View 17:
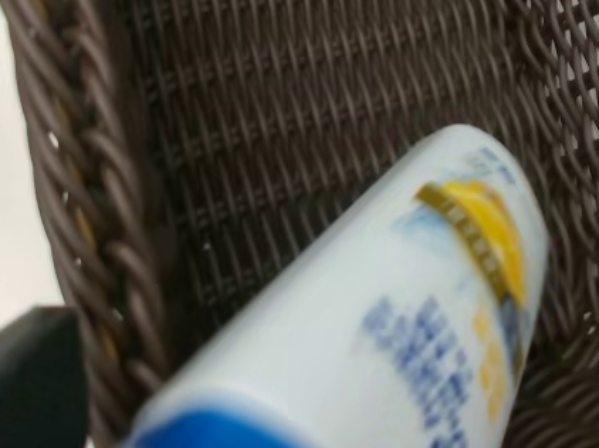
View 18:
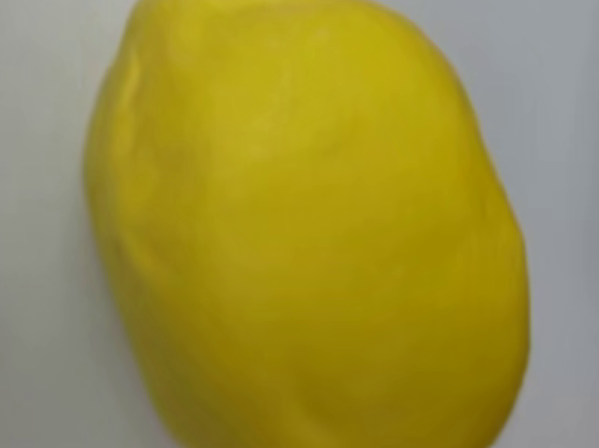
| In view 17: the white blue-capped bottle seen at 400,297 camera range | 6.9 in |
